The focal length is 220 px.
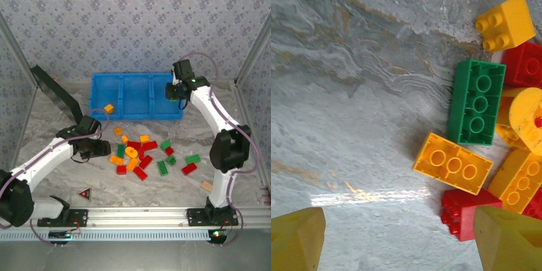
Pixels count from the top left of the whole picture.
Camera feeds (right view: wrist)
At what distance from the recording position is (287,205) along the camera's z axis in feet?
0.551

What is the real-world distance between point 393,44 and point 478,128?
0.094 m

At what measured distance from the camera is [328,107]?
0.537 ft

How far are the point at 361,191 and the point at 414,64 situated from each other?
0.367 feet

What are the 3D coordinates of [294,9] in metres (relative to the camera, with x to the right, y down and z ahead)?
(-0.076, -0.085, 0.145)

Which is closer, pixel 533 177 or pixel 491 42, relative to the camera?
pixel 491 42

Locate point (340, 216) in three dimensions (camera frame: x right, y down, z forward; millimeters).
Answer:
(-55, 68, 182)

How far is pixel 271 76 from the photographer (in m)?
0.149

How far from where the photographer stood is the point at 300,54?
15.2 cm

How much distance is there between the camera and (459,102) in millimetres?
174

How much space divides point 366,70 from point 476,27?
9.7cm

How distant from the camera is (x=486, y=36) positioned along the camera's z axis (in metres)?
0.183

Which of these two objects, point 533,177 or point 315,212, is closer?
point 315,212

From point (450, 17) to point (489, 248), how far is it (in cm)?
16.6

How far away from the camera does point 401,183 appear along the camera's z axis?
193mm

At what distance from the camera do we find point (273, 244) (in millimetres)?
60

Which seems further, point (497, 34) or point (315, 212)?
point (497, 34)

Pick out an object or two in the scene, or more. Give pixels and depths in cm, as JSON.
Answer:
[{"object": "loose legos", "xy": [477, 104], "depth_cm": 18.1}]
